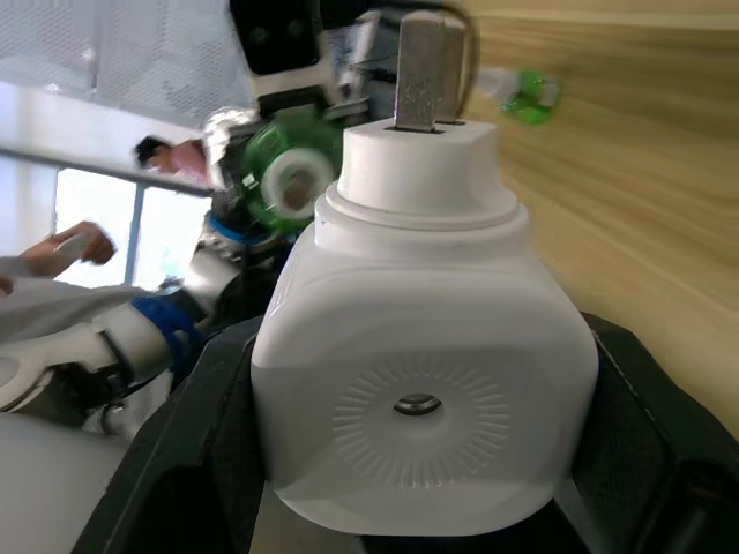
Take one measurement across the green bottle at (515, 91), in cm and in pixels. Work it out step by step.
True size ≈ 3.9 cm
Endpoints: (506, 112), (527, 69)
Apparent size = sqrt((527 - 506)^2 + (112 - 69)^2) = 48 px
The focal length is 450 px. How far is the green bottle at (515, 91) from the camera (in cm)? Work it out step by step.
Depth = focal length * true size / apparent size = 450 * 3.9 / 48 = 36.6 cm
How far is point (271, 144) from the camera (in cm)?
21.1
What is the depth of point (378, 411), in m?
0.075
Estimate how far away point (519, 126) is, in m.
0.428
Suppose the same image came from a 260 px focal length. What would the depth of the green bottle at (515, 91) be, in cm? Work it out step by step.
Depth = focal length * true size / apparent size = 260 * 3.9 / 48 = 21.1 cm
